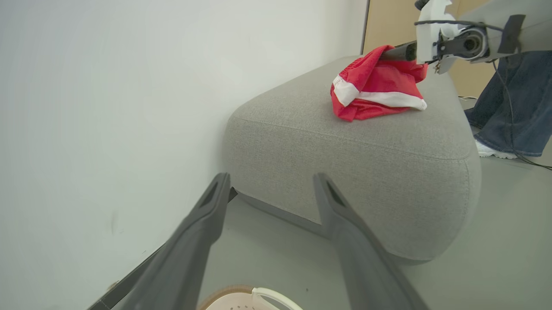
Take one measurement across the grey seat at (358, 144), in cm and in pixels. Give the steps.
Real size ≈ 50.2 cm
Edges: (242, 105), (480, 186)
Size in pixels = √((480 - 242)² + (186 - 105)²) = 251 px
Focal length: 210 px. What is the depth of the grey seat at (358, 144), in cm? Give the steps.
Distance from the camera = focal length × real size / size in pixels = 210 × 50.2 / 251 = 42.0 cm
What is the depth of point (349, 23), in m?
1.23
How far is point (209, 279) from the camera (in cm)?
48.7
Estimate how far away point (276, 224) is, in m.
0.62
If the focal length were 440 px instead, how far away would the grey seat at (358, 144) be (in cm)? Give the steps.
Distance from the camera = focal length × real size / size in pixels = 440 × 50.2 / 251 = 88.0 cm
